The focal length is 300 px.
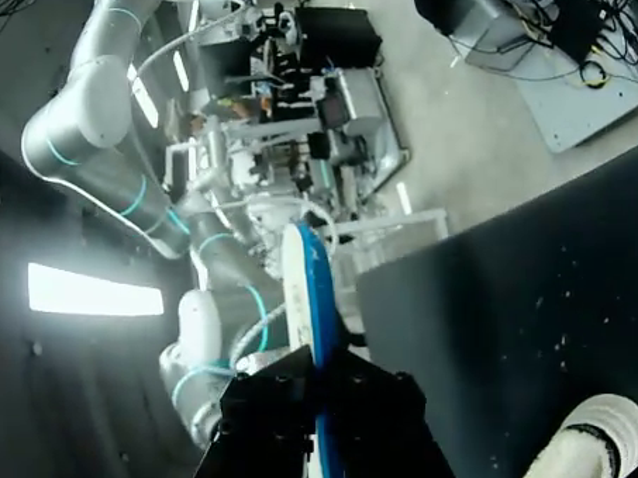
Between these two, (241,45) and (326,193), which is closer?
(241,45)

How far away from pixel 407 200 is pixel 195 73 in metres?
5.269

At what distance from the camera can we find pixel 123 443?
231.7cm

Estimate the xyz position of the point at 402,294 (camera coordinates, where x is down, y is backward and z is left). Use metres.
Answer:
(0.087, -0.449, -0.130)

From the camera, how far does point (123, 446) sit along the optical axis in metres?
2.293

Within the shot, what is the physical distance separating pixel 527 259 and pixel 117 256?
412.9 centimetres

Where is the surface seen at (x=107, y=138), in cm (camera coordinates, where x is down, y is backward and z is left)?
(-13.8, -31.4, 28.8)

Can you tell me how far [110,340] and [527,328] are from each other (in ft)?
12.321

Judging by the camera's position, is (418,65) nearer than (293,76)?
Yes

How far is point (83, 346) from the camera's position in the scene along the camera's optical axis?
216.2 centimetres

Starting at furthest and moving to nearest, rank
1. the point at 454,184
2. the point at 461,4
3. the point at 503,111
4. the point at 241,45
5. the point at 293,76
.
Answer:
the point at 293,76 → the point at 241,45 → the point at 454,184 → the point at 503,111 → the point at 461,4

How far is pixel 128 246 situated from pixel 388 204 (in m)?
3.511

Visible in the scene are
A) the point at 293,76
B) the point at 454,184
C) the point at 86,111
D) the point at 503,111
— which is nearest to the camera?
the point at 86,111

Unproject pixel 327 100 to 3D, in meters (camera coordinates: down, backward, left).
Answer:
(-0.907, -1.801, -0.054)

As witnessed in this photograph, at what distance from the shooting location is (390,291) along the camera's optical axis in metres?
0.496

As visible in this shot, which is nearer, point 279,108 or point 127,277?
point 279,108

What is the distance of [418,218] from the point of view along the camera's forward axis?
4.813 ft

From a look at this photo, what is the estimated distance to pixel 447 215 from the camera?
1460 millimetres

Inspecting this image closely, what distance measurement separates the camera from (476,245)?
0.258 m

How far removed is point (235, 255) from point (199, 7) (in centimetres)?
635.1

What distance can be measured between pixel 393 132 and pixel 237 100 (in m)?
1.262

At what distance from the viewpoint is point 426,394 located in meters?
0.389

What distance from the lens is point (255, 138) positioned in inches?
78.37
